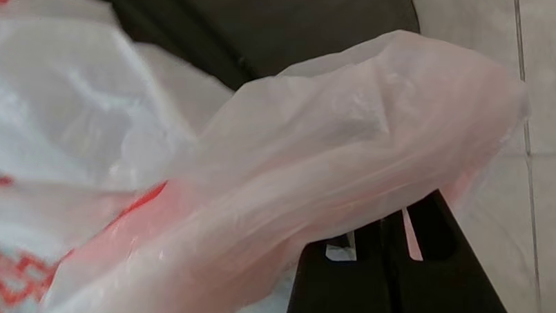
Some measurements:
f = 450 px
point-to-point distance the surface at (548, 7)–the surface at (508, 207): 16.8 centimetres
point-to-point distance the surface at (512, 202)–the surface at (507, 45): 13.6 centimetres
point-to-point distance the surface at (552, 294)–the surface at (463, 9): 26.8 centimetres
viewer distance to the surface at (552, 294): 37.9 centimetres
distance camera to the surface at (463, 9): 32.4 centimetres
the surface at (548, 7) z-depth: 29.6 centimetres
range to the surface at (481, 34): 32.5 centimetres
